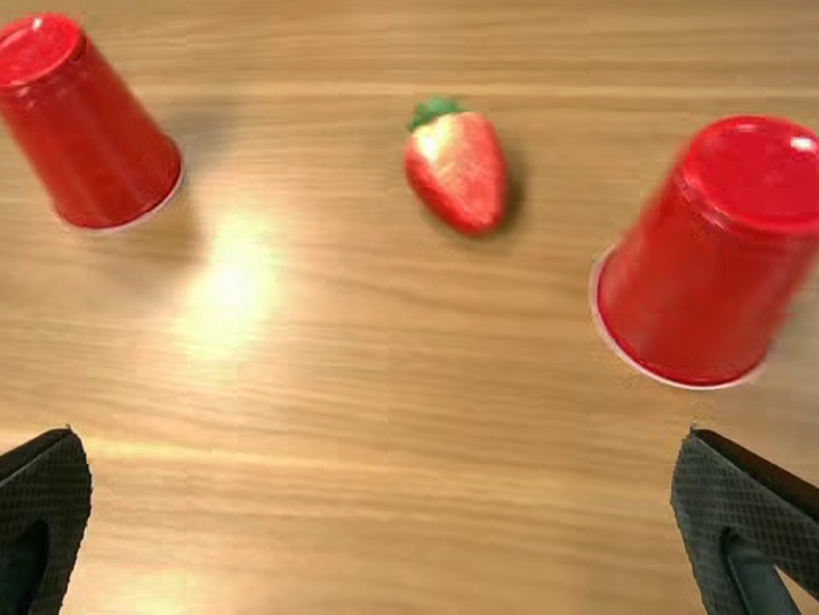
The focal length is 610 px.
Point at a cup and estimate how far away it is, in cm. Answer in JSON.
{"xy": [694, 291], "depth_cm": 26.7}
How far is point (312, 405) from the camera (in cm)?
32.7
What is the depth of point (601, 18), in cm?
47.4
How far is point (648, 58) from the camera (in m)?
0.444
